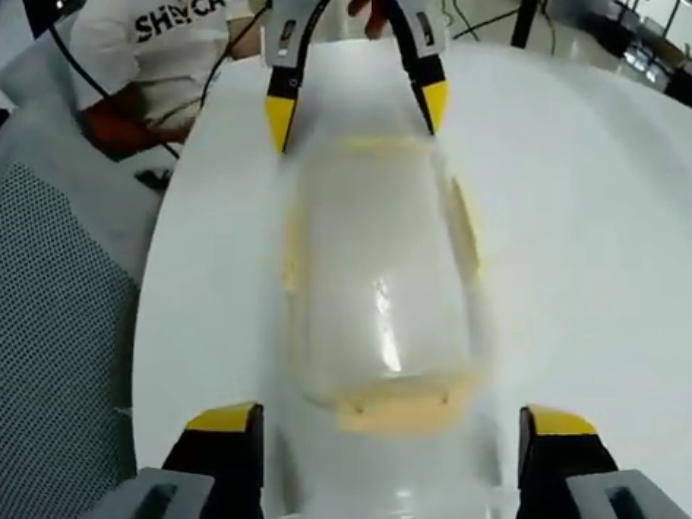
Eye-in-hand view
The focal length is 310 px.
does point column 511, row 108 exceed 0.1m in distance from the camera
Yes.
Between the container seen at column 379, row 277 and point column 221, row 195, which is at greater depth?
Point column 221, row 195.
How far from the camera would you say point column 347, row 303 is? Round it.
It's about 0.17m away.
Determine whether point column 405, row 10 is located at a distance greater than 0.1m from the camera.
Yes.
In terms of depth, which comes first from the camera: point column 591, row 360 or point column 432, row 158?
Point column 591, row 360, I think.
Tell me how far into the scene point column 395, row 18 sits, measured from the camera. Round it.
Approximately 0.16m.
